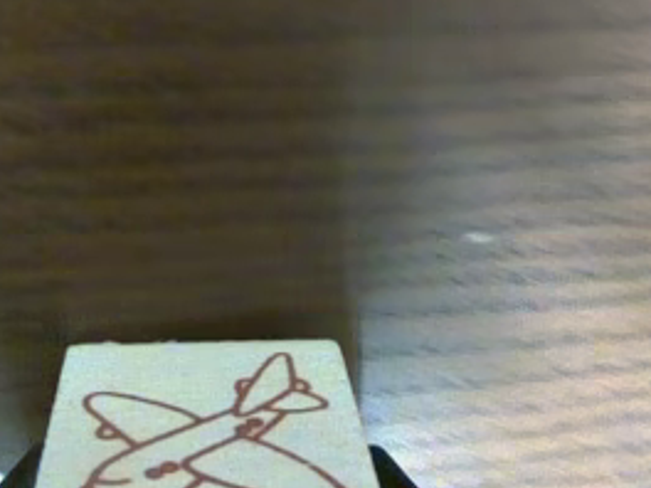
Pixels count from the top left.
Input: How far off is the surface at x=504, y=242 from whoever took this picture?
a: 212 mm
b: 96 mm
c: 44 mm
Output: b
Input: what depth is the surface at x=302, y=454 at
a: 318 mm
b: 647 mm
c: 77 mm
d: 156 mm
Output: c
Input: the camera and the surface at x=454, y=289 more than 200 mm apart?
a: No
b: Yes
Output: a
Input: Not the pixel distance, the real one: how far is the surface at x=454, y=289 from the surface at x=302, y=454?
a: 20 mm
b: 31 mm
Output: b
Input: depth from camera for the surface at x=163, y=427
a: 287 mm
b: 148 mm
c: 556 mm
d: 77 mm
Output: d
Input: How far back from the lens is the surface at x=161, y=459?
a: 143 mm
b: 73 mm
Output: b
